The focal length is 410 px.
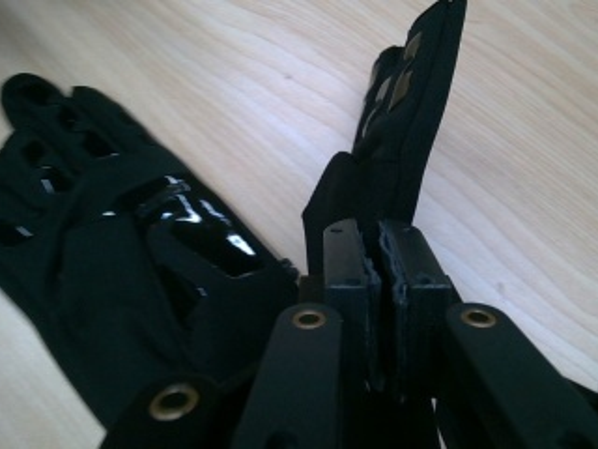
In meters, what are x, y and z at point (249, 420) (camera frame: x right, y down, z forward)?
(-0.006, 0.024, 0.051)

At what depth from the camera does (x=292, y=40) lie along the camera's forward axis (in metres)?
0.25

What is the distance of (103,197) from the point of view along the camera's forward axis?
0.662 ft

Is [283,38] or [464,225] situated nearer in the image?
[464,225]

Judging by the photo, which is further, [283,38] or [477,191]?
[283,38]

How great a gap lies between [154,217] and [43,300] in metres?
0.06

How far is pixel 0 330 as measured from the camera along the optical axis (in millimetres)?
195

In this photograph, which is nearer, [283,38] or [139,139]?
[139,139]

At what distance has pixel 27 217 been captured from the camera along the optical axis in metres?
0.20

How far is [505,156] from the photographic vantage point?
0.724ft

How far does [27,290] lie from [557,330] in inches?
9.74

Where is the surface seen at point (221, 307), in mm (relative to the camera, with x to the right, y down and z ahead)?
(-33, 36, 180)

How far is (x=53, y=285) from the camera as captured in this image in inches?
7.45

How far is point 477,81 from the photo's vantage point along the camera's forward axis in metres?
0.24

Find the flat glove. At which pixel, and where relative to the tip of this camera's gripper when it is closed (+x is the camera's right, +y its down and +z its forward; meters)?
(99, 232), offset (-0.110, -0.003, 0.084)

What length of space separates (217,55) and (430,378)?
0.23m

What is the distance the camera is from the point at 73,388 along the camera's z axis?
0.605 feet

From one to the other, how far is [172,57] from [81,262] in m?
0.13
